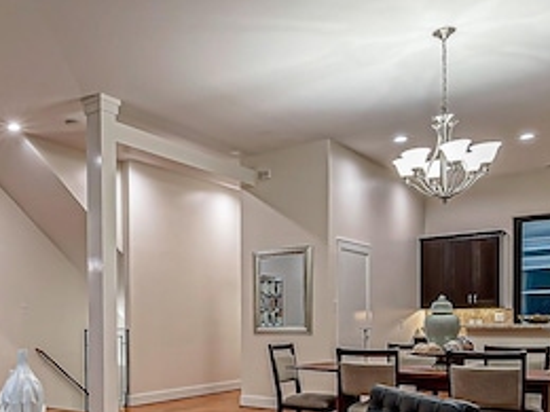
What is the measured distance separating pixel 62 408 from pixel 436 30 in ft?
19.4

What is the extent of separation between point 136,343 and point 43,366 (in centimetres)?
127

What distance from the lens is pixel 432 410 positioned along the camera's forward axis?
2.94 m

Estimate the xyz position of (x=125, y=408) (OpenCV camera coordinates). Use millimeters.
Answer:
(-1792, 2473, 7044)

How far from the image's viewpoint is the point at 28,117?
19.9 feet

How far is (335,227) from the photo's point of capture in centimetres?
764

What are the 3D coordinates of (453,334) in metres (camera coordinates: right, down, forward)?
(1.31, 1.02, 5.09)

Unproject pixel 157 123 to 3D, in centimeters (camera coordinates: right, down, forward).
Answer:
(-127, -87, 658)

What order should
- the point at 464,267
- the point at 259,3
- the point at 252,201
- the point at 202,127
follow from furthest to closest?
1. the point at 464,267
2. the point at 252,201
3. the point at 202,127
4. the point at 259,3

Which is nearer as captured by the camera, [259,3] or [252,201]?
[259,3]

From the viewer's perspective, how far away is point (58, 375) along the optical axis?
7.39 metres

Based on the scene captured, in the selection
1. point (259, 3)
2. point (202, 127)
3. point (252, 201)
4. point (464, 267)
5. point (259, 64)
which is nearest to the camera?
point (259, 3)

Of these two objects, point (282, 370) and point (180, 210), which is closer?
point (282, 370)

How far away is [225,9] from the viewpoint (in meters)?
4.31

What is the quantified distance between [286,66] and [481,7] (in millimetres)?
1397

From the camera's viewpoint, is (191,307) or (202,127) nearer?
(202,127)

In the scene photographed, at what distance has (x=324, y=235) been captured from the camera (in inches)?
297

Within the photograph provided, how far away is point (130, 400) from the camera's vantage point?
23.9 ft

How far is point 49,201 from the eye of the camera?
713cm

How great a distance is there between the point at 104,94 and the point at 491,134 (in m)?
4.54

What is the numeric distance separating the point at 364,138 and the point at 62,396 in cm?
492

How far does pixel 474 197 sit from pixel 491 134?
2.46 m

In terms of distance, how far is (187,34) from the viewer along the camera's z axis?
4616mm
